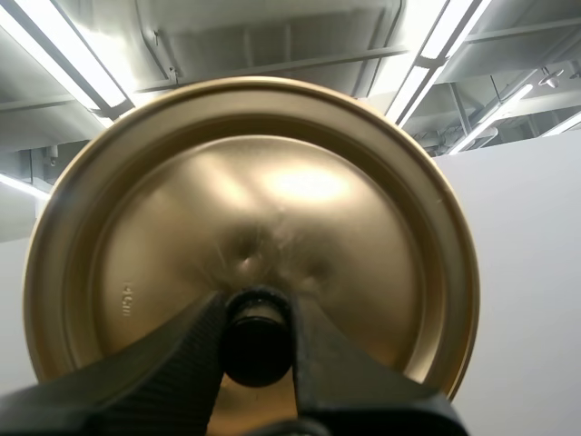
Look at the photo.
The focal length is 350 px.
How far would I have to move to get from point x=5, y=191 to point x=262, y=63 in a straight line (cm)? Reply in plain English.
About 267 centimeters.

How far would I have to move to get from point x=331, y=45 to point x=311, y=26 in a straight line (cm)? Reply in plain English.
About 22 centimeters.

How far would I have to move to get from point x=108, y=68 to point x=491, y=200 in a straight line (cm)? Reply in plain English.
About 204 centimeters.

